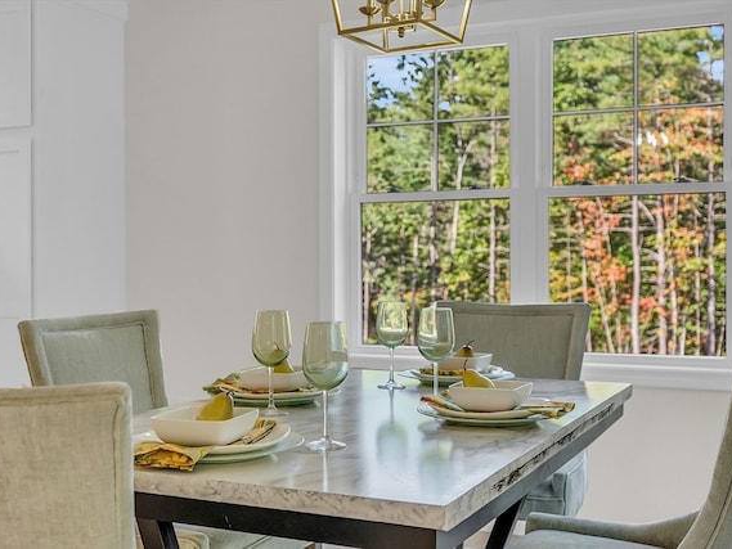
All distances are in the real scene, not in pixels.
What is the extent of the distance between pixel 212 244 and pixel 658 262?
197 cm

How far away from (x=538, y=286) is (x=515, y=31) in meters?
1.06

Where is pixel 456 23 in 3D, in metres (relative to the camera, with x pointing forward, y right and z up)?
(3.78, 0.38, 1.06)

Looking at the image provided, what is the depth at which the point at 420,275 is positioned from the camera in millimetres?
3968

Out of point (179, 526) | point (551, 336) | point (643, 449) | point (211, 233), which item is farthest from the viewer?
point (211, 233)

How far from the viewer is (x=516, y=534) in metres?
3.69

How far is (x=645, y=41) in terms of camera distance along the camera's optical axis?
11.7ft

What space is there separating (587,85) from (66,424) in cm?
306

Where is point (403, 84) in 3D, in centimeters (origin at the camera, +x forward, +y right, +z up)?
(397, 16, 84)

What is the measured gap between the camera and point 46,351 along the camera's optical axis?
2203 millimetres

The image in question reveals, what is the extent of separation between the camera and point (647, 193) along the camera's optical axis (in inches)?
140

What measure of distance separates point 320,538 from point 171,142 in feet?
10.7

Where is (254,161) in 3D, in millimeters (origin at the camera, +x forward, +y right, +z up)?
(4088, -511, 517)

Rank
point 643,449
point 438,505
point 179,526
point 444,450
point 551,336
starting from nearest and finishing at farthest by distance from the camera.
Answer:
1. point 438,505
2. point 444,450
3. point 179,526
4. point 551,336
5. point 643,449

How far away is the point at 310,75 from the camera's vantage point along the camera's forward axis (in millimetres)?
3974

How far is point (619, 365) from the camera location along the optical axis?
11.7 ft

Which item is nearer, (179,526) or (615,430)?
(179,526)

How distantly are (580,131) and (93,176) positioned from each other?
7.27 ft

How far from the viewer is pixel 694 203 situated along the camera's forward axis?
3.52m

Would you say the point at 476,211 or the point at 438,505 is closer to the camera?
the point at 438,505

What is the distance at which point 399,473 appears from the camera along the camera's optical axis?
137 centimetres

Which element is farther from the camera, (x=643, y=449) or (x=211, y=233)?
(x=211, y=233)

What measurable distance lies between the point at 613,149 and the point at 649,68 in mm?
343
